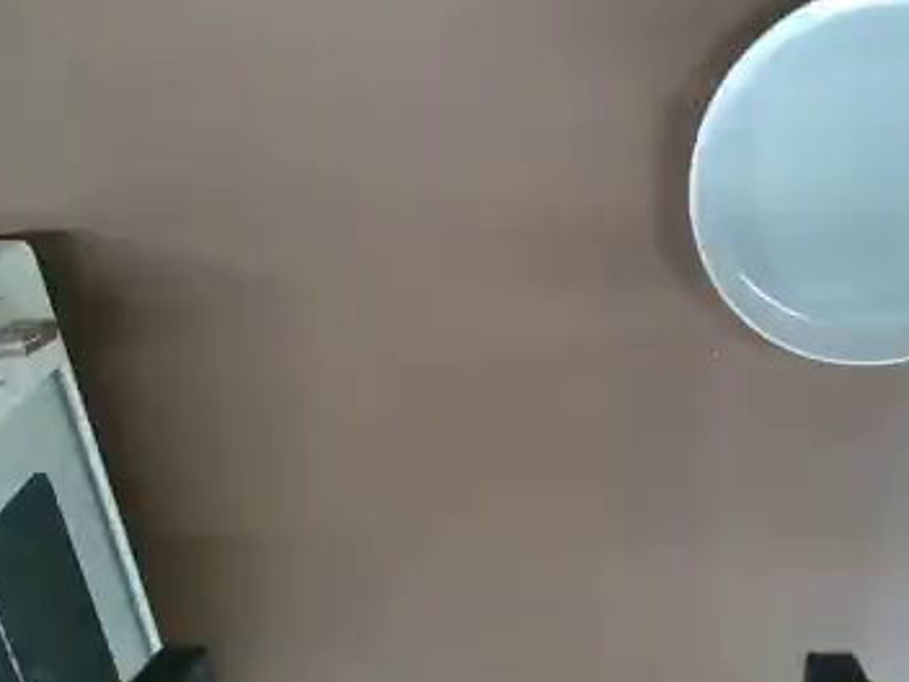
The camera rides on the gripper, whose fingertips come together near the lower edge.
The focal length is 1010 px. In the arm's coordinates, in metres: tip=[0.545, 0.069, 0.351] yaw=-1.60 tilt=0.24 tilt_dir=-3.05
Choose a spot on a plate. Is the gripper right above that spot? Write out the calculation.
Plate: at (887, 166)
Spot straight below the gripper: (539, 184)
Gap right in the picture ≈ 0.168 m
Gap up in the picture ≈ 0.009 m
Picture right, in the arm's axes = (cos(yaw), sin(yaw)) = (cos(-1.60), sin(-1.60)) = (-0.029, -1.000)
Picture up, in the arm's axes = (-sin(yaw), cos(yaw)) = (1.000, -0.029)
Move = gap right × picture right + gap up × picture up = 0.168 × (-0.029, -1.000) + 0.009 × (1.000, -0.029) = (0.004, -0.168) m
Target = tip + move = (0.545, 0.069) + (0.004, -0.168) = (0.549, -0.099) m
Length of the move = √(0.004² + (-0.168)²) = 0.168 m
Lined up (within 0.02 m)? 0.168 ≥ 0.02, so no
